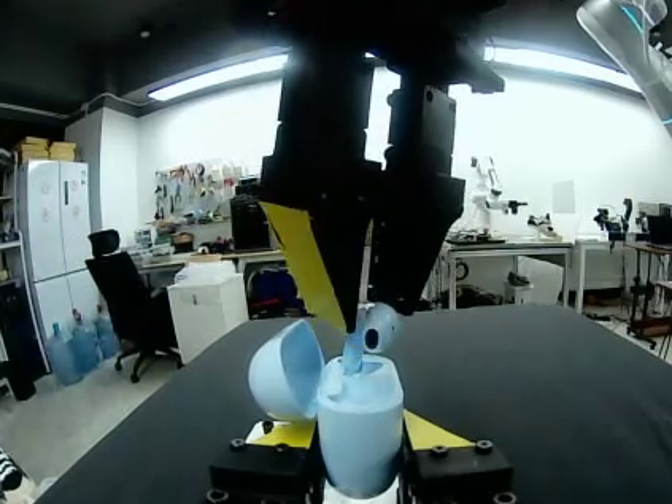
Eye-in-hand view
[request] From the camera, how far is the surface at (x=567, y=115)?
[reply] 2.608 m, roughly.
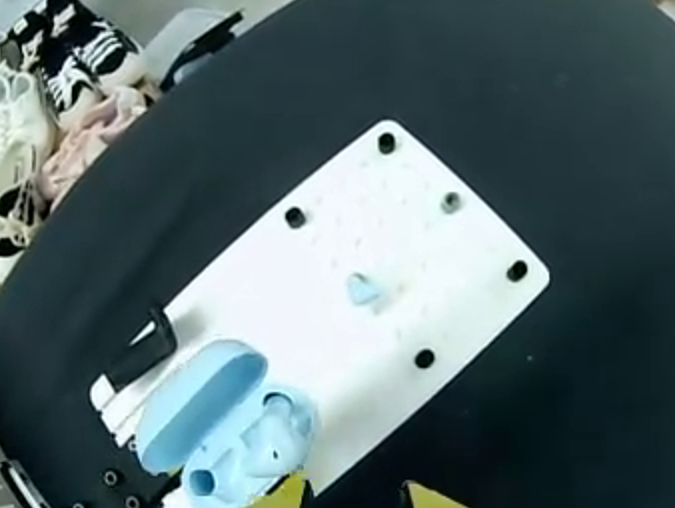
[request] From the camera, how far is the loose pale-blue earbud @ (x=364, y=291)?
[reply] 0.227 m, roughly.
